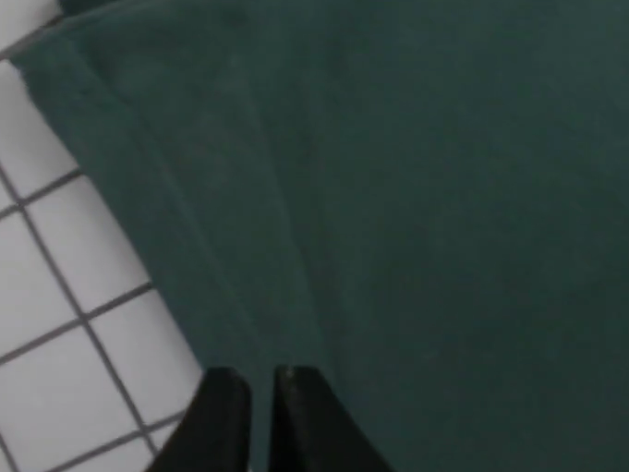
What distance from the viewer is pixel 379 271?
0.734 ft

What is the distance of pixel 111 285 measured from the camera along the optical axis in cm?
24.2

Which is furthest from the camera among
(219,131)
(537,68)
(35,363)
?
(35,363)

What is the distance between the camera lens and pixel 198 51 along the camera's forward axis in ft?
0.711

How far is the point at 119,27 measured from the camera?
0.725 feet

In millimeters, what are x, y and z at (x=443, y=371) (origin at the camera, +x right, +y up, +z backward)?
(34, -36, -227)

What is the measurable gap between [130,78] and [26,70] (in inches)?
1.24

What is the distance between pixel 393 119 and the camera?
0.686ft

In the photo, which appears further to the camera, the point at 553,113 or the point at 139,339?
the point at 139,339

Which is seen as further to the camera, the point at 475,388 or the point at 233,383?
the point at 475,388

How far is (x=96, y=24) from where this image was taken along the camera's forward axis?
222 mm

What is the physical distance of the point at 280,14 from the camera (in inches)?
8.24

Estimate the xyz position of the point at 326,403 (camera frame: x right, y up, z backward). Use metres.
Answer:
(0.001, -0.020, -0.103)

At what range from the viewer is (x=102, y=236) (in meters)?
0.239

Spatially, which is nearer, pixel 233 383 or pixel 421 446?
pixel 233 383

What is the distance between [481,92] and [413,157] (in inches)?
0.90

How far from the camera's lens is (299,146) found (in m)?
0.219

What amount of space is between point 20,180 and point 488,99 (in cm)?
13.4

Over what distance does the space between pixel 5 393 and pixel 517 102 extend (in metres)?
0.176

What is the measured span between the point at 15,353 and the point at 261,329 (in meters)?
0.081

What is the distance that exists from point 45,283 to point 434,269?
115mm

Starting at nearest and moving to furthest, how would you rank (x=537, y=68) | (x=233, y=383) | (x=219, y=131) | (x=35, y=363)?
(x=233, y=383), (x=537, y=68), (x=219, y=131), (x=35, y=363)

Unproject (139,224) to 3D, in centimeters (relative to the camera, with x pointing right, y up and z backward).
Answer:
(-5.0, 0.3, -23.6)
